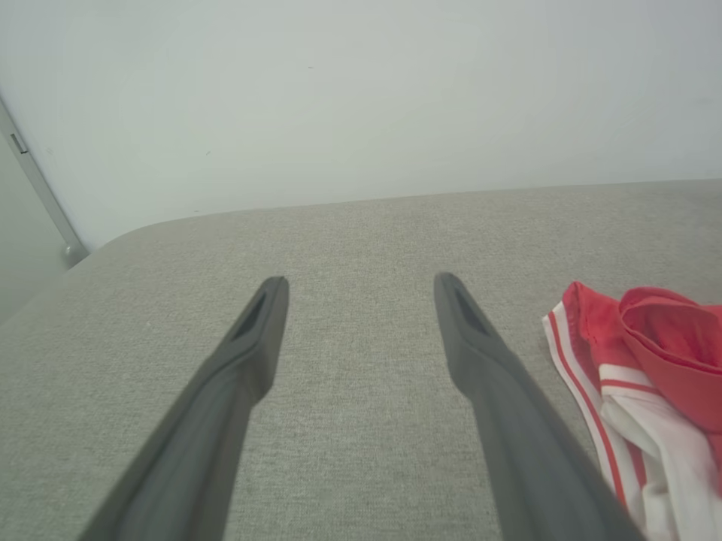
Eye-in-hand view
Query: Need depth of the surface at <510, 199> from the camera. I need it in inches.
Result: 17.2
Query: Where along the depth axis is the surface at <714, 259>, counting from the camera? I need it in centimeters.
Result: 28.3
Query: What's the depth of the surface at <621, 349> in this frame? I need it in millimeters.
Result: 188
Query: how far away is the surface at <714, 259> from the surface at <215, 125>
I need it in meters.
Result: 0.694
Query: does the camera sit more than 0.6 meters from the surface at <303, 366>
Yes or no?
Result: no
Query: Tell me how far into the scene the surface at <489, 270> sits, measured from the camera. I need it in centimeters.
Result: 30.8
